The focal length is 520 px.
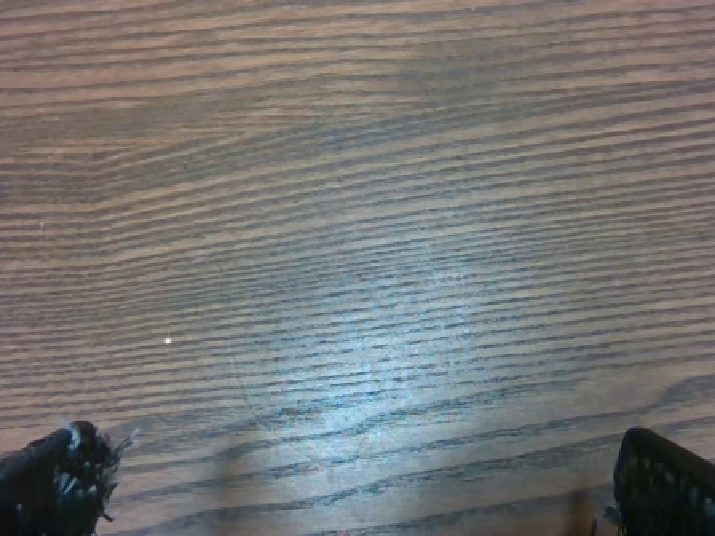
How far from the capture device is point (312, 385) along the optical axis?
0.145m

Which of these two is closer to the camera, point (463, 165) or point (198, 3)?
point (463, 165)

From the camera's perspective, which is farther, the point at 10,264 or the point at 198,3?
the point at 198,3

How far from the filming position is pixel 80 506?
0.280 feet

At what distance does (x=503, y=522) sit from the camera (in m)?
0.128

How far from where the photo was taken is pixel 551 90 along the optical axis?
168 millimetres

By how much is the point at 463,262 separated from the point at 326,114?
69mm

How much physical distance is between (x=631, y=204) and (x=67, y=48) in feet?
0.684

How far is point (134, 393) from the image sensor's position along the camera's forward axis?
0.150 meters

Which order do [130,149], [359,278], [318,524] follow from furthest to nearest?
1. [130,149]
2. [359,278]
3. [318,524]

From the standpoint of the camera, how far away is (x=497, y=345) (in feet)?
0.469

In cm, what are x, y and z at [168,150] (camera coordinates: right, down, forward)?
(-6.4, -4.0, 17.7)

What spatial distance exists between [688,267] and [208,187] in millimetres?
147

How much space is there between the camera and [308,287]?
155 mm

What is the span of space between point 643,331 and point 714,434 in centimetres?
3.0

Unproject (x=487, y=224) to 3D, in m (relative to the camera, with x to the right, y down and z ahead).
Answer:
(0.039, -0.013, 0.155)

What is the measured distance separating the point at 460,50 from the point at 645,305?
10.3cm

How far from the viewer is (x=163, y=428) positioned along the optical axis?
145 millimetres

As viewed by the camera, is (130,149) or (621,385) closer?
(621,385)

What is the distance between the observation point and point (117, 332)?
0.514 ft

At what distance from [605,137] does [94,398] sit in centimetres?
17.3

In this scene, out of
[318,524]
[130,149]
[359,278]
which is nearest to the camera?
[318,524]

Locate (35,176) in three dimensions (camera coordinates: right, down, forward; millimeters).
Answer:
(-111, -32, 179)
